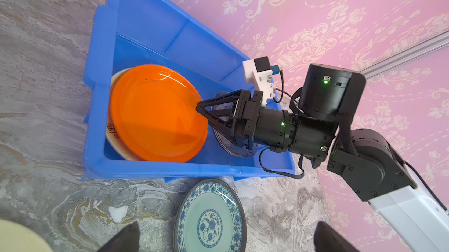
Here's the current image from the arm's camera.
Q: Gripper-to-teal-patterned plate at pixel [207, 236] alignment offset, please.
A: 1.2in to the left; 7.6in down
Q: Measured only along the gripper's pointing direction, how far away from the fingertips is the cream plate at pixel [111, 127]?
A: 5.5in
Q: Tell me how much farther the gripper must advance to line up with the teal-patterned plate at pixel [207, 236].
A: 5.0in
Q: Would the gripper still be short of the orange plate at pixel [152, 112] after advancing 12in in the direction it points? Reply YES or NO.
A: NO
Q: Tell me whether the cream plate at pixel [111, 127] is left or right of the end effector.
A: left
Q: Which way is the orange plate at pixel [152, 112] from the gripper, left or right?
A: left
